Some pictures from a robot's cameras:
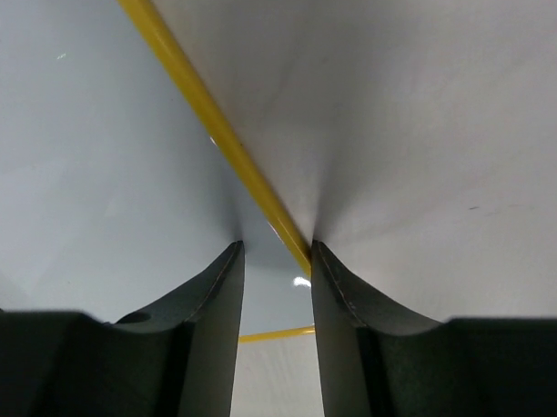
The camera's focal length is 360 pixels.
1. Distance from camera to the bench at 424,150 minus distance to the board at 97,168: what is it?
-2.6 cm
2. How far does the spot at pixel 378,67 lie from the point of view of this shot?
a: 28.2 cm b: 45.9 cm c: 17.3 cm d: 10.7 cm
d
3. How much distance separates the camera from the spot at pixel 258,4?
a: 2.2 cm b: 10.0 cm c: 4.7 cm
b
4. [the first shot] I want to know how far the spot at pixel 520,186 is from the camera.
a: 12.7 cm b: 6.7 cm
a
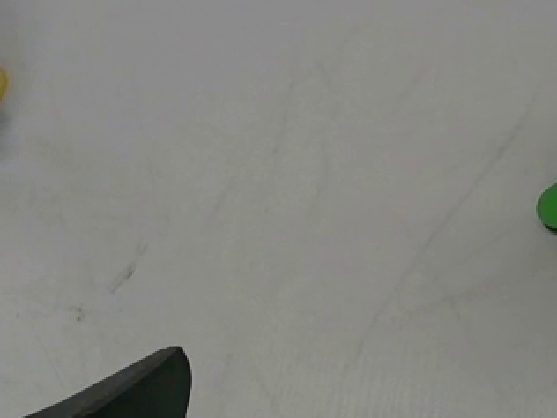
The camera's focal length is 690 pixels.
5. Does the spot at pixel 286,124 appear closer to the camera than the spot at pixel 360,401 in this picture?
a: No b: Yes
a
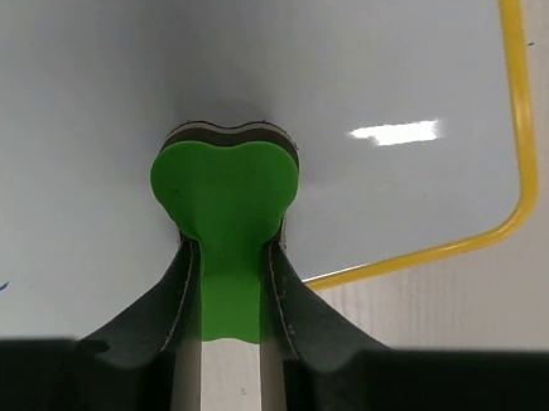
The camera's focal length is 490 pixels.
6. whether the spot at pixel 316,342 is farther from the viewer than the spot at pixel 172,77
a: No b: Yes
a
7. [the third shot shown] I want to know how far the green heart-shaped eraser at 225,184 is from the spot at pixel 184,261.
2.7 cm
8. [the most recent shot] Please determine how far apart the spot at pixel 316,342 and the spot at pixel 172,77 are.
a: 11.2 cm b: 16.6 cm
a
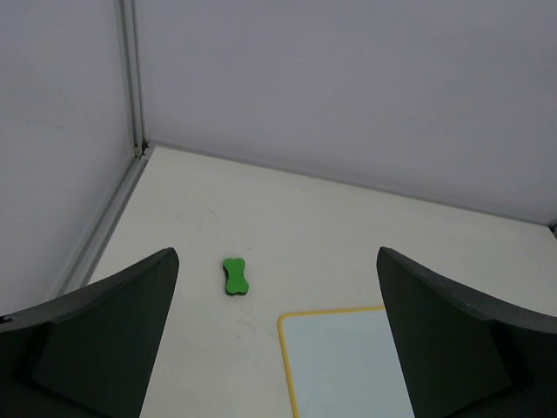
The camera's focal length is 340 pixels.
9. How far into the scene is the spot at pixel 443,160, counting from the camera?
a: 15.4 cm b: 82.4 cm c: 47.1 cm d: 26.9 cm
b
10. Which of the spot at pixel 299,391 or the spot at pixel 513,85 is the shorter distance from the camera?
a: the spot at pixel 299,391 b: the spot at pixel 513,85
a
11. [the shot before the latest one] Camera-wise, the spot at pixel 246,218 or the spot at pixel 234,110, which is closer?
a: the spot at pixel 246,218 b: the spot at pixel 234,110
a
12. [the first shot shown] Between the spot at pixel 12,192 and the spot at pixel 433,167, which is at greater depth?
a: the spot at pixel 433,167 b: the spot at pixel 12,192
b
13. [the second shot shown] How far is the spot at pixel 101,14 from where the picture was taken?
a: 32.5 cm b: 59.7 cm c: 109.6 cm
b
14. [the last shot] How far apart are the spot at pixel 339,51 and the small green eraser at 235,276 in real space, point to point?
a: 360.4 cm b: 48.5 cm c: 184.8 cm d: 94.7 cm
b
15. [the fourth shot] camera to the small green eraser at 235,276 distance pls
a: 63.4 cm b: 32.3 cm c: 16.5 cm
a
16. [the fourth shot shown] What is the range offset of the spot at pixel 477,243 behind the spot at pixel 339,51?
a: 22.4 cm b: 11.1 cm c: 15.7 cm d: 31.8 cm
c
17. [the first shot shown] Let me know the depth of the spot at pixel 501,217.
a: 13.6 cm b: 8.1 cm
a
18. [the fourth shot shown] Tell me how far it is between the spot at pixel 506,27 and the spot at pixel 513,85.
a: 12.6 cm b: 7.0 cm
a
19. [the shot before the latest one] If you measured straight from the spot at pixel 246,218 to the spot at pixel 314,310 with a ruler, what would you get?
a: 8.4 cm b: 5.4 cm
b
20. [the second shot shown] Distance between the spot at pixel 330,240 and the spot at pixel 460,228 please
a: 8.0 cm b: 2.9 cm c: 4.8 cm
a
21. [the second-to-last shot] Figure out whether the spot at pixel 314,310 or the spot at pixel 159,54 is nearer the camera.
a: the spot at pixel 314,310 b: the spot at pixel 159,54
a
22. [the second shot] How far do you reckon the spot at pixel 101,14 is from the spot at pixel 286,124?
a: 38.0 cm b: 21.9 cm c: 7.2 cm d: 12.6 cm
b
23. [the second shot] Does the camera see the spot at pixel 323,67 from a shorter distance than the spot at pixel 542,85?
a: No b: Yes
a
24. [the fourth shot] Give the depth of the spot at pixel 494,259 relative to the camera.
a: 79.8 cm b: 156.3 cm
a
